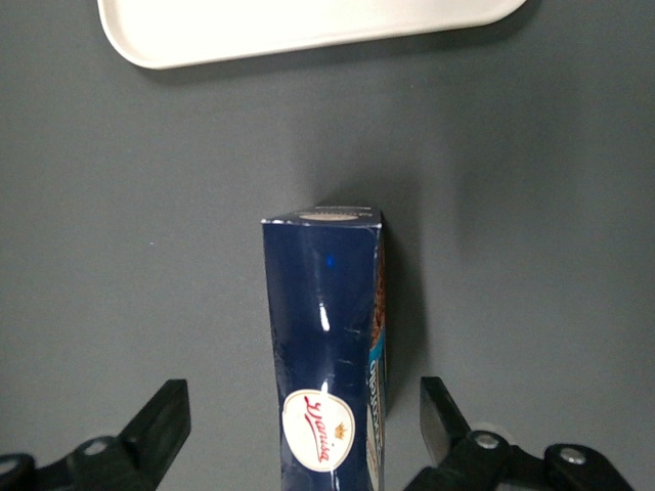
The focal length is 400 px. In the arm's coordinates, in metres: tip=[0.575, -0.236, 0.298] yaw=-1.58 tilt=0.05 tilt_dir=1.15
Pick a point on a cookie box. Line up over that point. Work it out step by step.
Cookie box: at (321, 308)
Where the gripper would land: (300, 377)
Gap right in the image: about 0.011 m
Gap up in the image: about 0.035 m
Image right, in the arm's axes = (cos(yaw), sin(yaw)) = (cos(-1.58), sin(-1.58)) = (-0.009, -1.000)
Image up, in the arm's axes = (-sin(yaw), cos(yaw)) = (1.000, -0.009)
Move = gap right * image right + gap up * image up = 0.011 * (-0.009, -1.000) + 0.035 * (1.000, -0.009) = (0.035, -0.011) m
Goal = tip + move = (0.575, -0.236) + (0.035, -0.011) = (0.610, -0.247) m
Distance to move = sqrt(0.035^2 + (-0.011)^2) = 0.037 m
Lined up before the move (within 0.02 m)? 0.037 >= 0.02, so no
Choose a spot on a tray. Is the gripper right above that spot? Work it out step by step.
Tray: at (306, 31)
Where the gripper would land: (300, 377)
Gap right in the image: about -0.003 m
Gap up in the image: about 0.167 m
Image right, in the arm's axes = (cos(yaw), sin(yaw)) = (cos(-1.58), sin(-1.58)) = (-0.009, -1.000)
Image up, in the arm's axes = (-sin(yaw), cos(yaw)) = (1.000, -0.009)
Move = gap right * image right + gap up * image up = -0.003 * (-0.009, -1.000) + 0.167 * (1.000, -0.009) = (0.167, 0.001) m
Goal = tip + move = (0.575, -0.236) + (0.167, 0.001) = (0.742, -0.235) m
Distance to move = sqrt(0.167^2 + 0.001^2) = 0.167 m
Lined up (within 0.02 m)? 0.167 >= 0.02, so no
